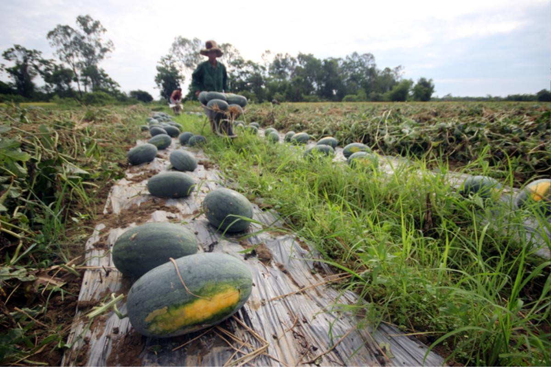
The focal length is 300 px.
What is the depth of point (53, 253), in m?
1.127
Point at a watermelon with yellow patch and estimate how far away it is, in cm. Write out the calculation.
Location: (191, 298)
Edges: (128, 315), (250, 273)
Apparent span = √((250 − 128)² + (315 − 273)²) = 129 px
Actual span ≈ 35.1 cm
Depth = focal length × actual span ÷ apparent span = 300 × 35.1 ÷ 129 = 81.6 cm
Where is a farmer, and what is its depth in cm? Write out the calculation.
Location: (210, 71)
Edges: (207, 91), (214, 41)
Apparent span = √((214 − 207)² + (91 − 41)²) = 50 px
Actual span ≈ 77.6 cm
Depth = focal length × actual span ÷ apparent span = 300 × 77.6 ÷ 50 = 465.6 cm
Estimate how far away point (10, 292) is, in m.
0.957
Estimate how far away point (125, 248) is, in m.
0.987
